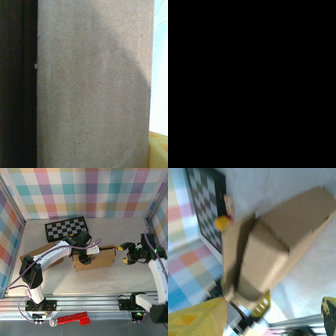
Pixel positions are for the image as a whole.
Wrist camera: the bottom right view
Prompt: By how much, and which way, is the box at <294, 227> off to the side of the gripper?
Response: 2.5 cm right.

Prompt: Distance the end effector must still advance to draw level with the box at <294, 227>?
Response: About 9.1 cm.

